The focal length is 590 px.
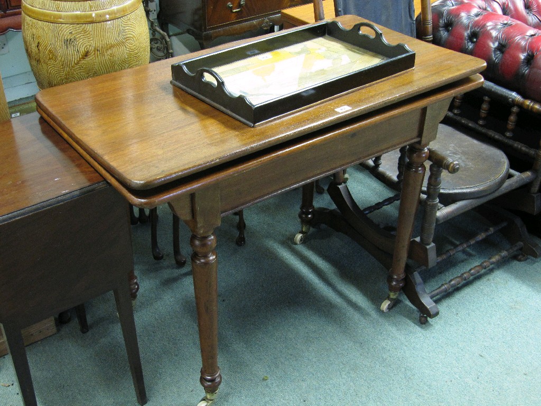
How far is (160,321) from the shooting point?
6.70ft

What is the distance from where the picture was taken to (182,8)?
10.2 ft

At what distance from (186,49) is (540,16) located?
2.15 meters

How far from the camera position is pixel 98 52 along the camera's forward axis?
1719 mm

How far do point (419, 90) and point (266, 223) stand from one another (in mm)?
1141

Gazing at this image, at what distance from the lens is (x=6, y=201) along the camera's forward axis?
1242mm

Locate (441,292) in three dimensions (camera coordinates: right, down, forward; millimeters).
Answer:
(607, 315, 2090)

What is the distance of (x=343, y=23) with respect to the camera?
199 centimetres

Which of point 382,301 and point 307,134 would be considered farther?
point 382,301

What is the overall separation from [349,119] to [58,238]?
75 centimetres

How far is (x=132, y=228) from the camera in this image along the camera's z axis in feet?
8.12

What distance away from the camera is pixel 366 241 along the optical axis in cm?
228

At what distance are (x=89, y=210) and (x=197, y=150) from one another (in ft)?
0.95

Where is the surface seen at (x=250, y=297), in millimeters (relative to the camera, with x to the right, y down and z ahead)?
(-72, 346, 2152)

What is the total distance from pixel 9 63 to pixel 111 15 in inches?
74.2

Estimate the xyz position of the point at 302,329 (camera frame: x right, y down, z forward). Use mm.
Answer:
(112, 435, 2031)

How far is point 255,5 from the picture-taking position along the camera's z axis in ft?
10.3

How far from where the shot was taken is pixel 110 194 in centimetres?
134

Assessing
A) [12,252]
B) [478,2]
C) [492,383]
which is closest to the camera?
[12,252]

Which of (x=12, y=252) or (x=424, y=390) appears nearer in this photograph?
(x=12, y=252)

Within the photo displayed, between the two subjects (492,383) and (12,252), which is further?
(492,383)

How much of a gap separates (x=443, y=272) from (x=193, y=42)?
2406 mm

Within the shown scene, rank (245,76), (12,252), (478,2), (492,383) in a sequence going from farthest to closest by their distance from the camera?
(478,2), (492,383), (245,76), (12,252)
